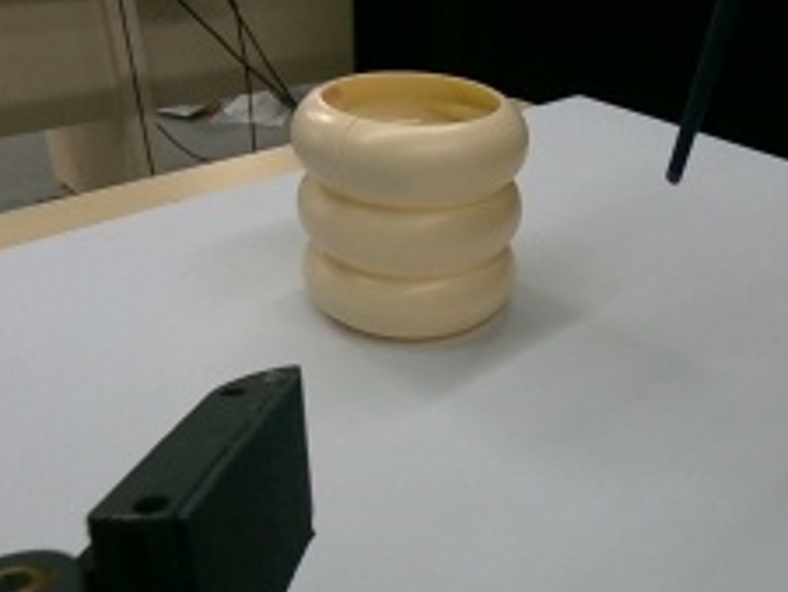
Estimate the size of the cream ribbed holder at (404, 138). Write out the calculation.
Physical span: about 12.8 cm
Opposite edges: (409, 75), (409, 338)
Span in the image = 338 - 75 = 263 px
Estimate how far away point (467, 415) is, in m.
0.310
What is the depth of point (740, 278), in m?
0.431
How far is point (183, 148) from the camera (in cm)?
185.6
